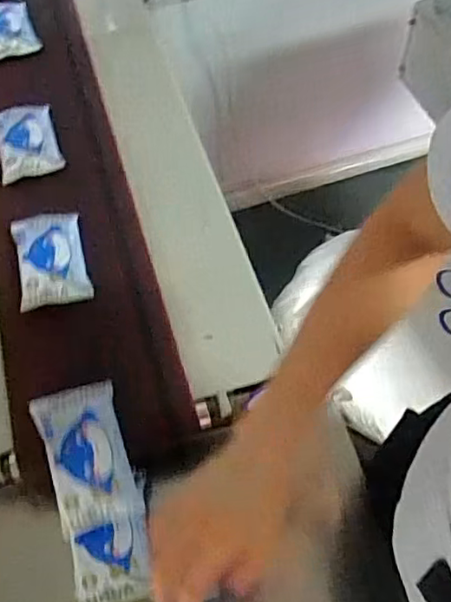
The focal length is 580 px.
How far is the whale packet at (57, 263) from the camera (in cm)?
74.3
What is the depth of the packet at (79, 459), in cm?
61.5
